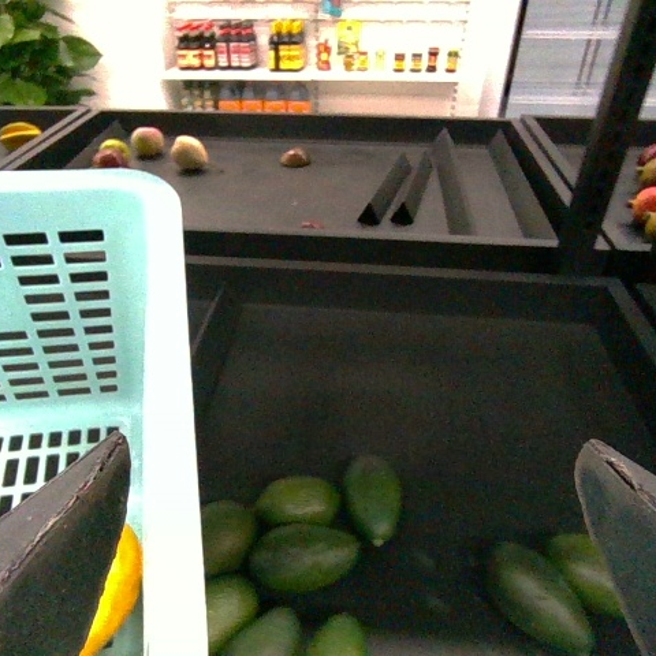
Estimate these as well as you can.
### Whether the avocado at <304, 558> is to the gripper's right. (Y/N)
N

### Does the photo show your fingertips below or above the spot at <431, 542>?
above

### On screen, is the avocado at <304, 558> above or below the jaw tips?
below

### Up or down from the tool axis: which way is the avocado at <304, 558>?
down

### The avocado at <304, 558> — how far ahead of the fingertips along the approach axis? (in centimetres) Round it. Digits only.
24

